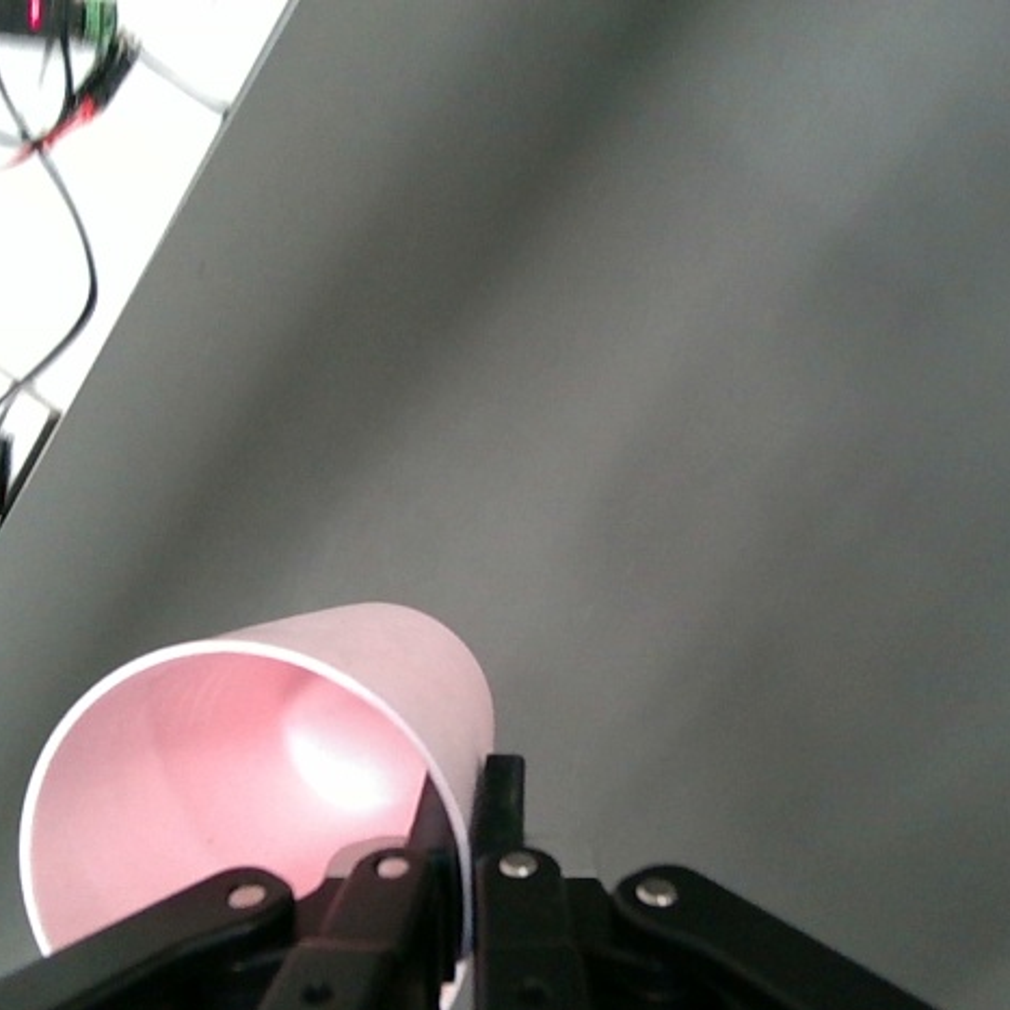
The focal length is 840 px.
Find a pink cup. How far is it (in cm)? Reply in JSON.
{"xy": [275, 747], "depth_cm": 20.2}
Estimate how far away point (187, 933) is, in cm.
10.3
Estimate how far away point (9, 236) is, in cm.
56.4
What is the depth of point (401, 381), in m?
0.537
